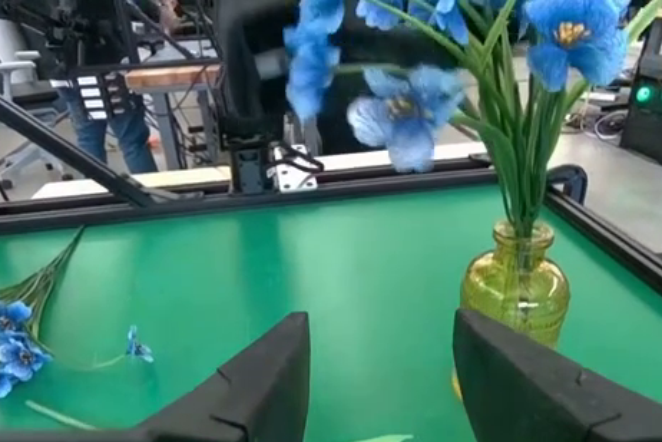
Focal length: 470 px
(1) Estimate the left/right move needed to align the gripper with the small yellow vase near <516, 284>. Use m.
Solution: 0.071 m to the right
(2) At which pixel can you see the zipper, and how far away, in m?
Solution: not in this picture
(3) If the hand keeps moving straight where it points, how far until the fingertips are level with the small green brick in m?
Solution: not found
